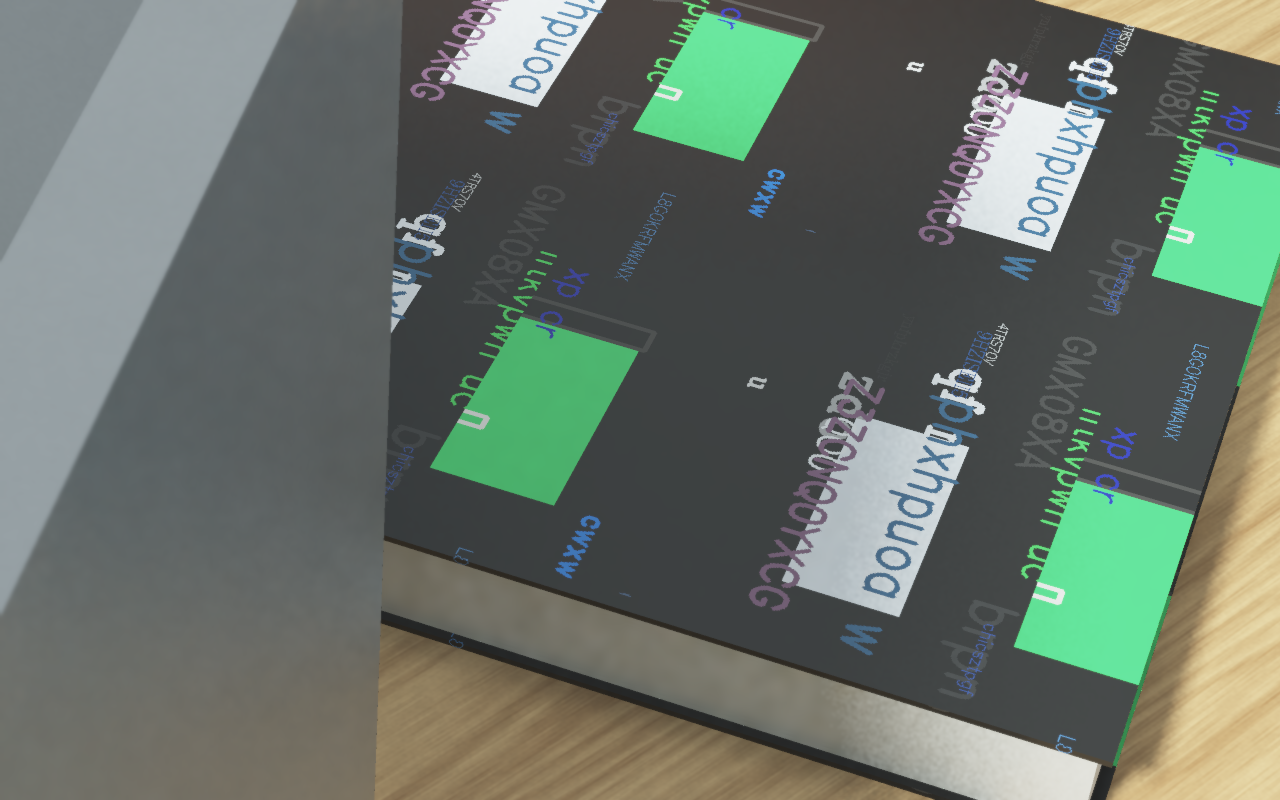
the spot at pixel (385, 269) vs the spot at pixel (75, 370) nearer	The spot at pixel (75, 370)
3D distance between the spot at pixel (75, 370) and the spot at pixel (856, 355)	25.1 cm
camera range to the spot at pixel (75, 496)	23.3 cm
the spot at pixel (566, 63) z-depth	52.6 cm
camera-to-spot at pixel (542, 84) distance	52.1 cm
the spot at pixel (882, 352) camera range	47.9 cm
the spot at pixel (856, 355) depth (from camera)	47.8 cm
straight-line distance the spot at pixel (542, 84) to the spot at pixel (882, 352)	8.0 cm
